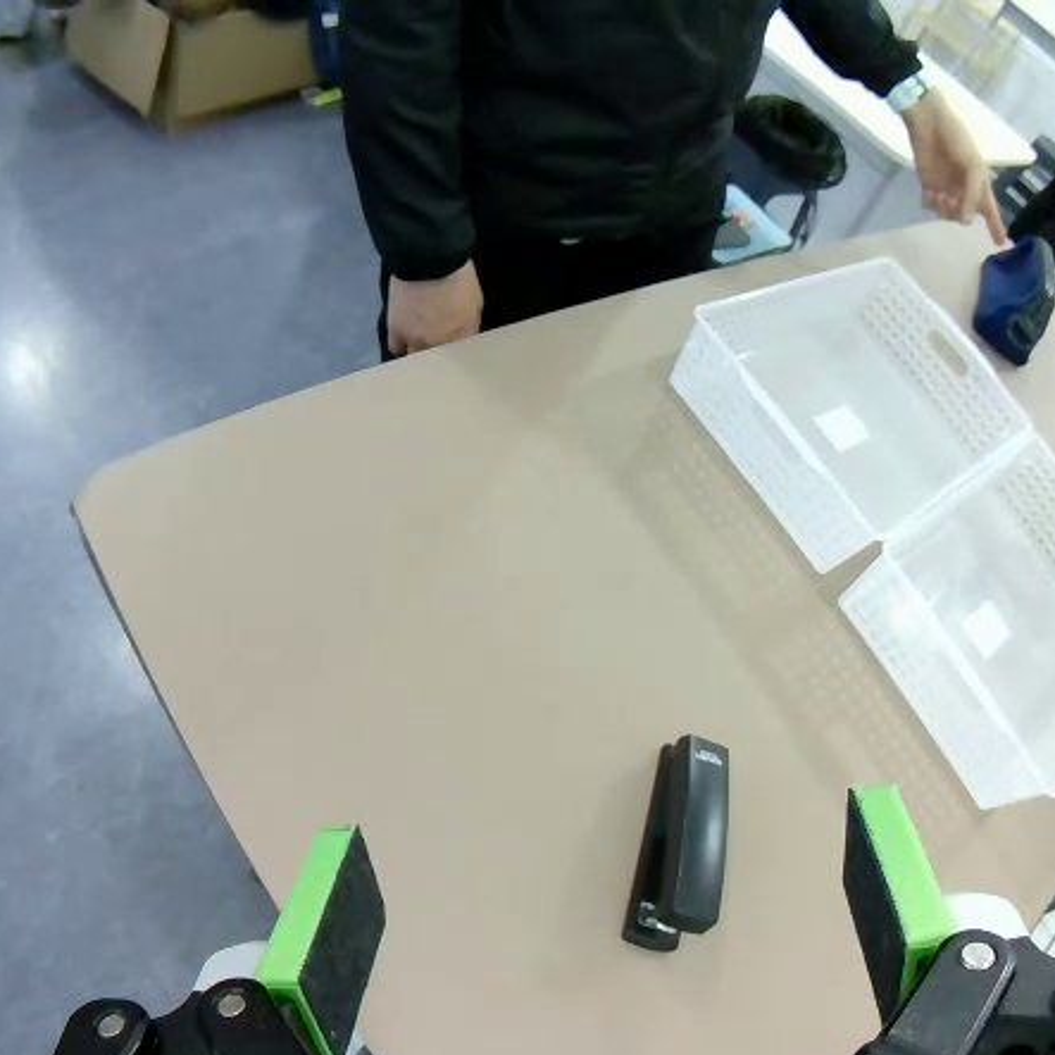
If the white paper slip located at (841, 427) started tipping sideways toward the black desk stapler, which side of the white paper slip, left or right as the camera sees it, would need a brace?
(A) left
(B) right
(A) left
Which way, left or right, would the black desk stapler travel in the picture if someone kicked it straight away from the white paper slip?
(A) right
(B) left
(B) left
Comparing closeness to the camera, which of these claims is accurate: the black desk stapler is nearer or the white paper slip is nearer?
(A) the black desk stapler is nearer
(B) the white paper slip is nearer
(A) the black desk stapler is nearer
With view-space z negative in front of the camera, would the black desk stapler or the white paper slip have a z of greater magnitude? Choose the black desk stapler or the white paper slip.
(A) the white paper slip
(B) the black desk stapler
(A) the white paper slip
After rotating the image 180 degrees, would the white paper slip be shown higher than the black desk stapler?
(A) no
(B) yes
(A) no
